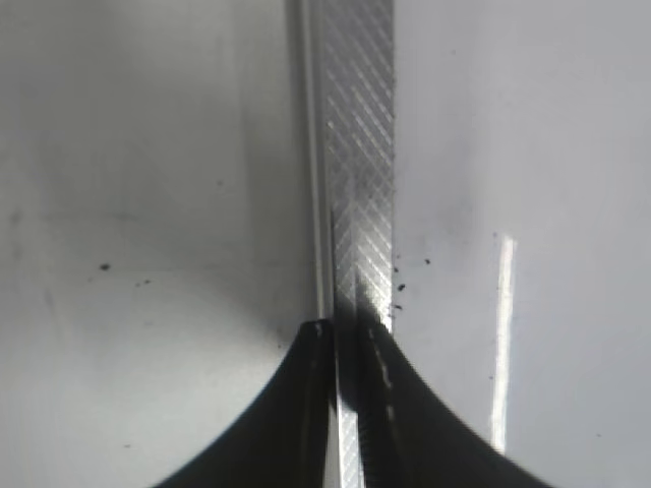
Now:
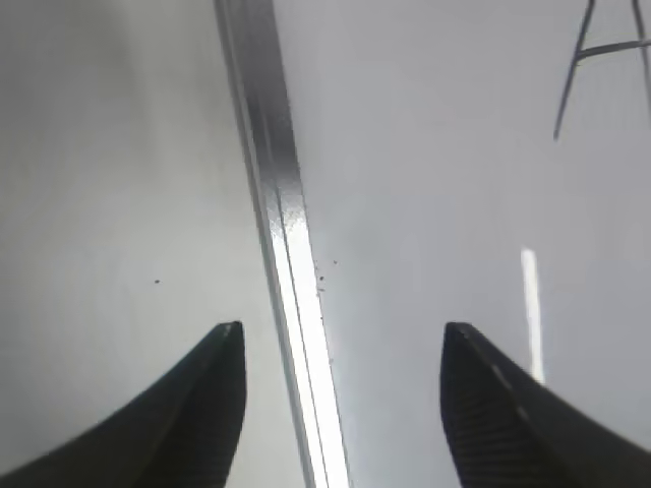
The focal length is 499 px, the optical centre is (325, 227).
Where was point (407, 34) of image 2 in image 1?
out of view
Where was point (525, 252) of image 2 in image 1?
out of view
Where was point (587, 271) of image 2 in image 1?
out of view
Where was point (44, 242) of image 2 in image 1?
out of view
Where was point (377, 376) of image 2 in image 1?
hidden
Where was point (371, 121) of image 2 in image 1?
[539, 0]
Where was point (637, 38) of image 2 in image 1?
out of view
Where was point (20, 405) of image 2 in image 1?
out of view
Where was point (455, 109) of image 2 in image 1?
out of view
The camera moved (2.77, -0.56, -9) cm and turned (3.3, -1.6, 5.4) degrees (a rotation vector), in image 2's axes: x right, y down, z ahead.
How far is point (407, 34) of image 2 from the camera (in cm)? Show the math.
Match in image 1: out of view, so can't triangulate
Estimated depth ~ 20.1 cm
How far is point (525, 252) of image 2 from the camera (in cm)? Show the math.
Match in image 1: out of view, so can't triangulate
Estimated depth ~ 24.3 cm
